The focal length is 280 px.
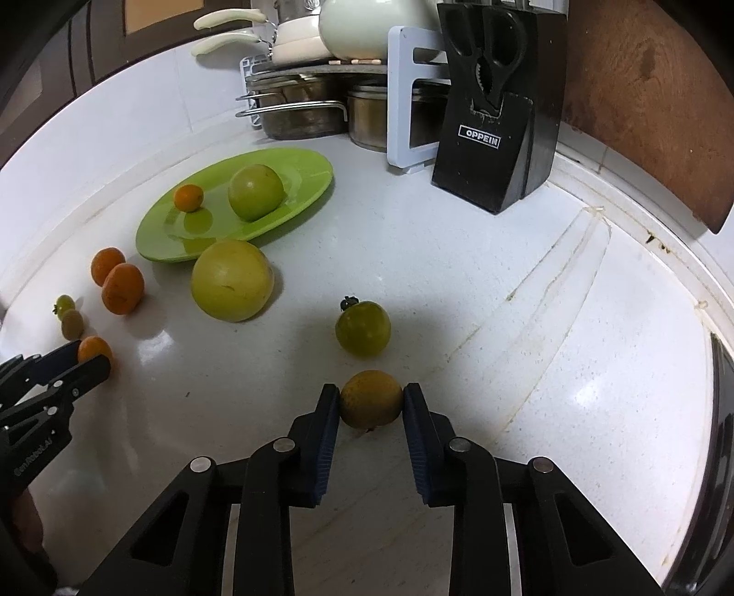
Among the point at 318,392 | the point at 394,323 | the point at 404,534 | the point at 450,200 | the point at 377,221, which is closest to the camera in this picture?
the point at 404,534

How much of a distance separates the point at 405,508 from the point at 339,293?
12.9 centimetres

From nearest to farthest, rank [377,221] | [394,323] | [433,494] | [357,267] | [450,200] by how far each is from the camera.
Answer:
[433,494] < [394,323] < [357,267] < [377,221] < [450,200]

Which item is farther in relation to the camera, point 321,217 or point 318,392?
point 321,217

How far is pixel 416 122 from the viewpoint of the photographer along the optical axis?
248 mm

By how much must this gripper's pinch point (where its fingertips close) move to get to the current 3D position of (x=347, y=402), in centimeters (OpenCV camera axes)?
(-1.1, -0.2, -2.1)

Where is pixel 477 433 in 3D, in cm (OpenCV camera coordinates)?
(5.2, 5.8, 12.3)

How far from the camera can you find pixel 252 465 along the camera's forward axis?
63mm

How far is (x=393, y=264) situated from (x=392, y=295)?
0.096 feet

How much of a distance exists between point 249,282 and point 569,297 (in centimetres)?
21.8

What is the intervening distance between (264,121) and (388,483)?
50.8 cm

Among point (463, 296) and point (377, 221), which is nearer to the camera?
point (463, 296)

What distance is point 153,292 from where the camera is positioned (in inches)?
7.19

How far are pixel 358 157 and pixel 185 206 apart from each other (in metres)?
0.216

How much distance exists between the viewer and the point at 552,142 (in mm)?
230

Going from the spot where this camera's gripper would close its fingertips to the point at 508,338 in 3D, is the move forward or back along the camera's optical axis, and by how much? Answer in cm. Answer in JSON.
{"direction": "forward", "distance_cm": 2.7}

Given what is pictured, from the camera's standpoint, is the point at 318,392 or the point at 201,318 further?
the point at 201,318

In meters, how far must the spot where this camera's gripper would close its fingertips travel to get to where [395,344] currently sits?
0.035

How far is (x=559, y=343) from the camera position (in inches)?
6.01

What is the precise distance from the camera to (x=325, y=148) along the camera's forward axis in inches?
13.76

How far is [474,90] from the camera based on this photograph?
0.567 feet

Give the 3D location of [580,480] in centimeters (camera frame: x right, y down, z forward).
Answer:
(11.1, 8.8, 10.0)

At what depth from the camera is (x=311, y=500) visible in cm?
6.0

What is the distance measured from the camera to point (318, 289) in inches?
7.10

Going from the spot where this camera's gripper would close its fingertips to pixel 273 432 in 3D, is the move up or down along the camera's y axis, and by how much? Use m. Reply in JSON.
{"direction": "down", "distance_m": 0.021}

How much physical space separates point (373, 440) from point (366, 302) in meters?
0.067

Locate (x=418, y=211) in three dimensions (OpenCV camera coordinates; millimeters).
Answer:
(42, -92, 237)
